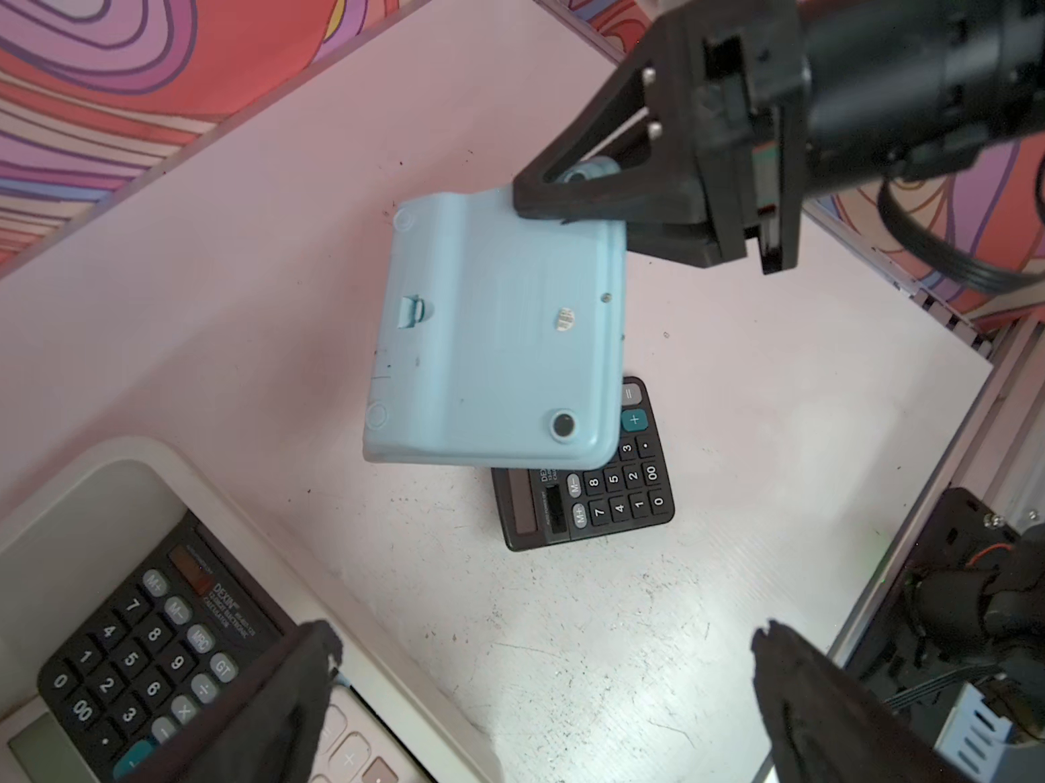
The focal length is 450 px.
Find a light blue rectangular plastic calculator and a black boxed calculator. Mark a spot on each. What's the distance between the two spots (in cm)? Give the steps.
Light blue rectangular plastic calculator: pixel (492, 334), depth ≈ 17.9 cm
Black boxed calculator: pixel (150, 641), depth ≈ 26.2 cm
Difference in the image plane ≈ 26.1 cm
Depth difference = 26.2 - 17.9 = 8.3 cm
Distance = sqrt(difference in the image plane^2 + depth difference^2) = sqrt(26.1^2 + 8.3^2) = 27.4 cm
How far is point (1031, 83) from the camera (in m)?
0.124
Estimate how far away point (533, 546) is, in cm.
32.6
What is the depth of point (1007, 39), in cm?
11.9
